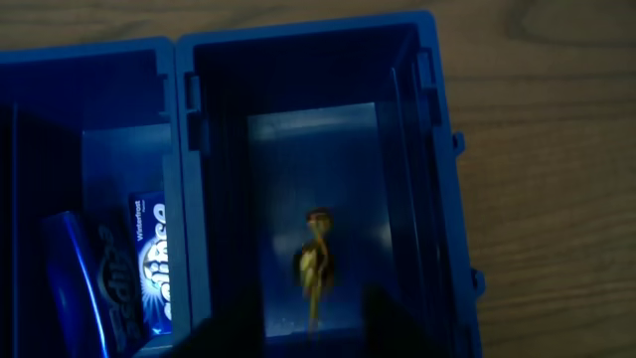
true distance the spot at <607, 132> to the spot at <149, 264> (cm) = 29
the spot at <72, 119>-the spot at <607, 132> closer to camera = spot at <72, 119>
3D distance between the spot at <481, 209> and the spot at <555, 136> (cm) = 7
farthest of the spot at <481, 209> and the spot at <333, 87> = spot at <481, 209>
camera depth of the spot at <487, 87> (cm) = 21
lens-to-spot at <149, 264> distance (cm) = 18
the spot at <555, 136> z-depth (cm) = 21
